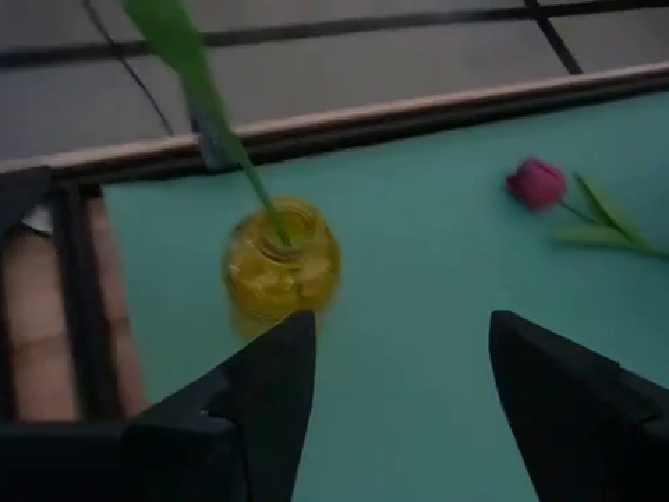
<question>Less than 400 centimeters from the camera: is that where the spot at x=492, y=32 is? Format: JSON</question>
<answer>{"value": true}</answer>
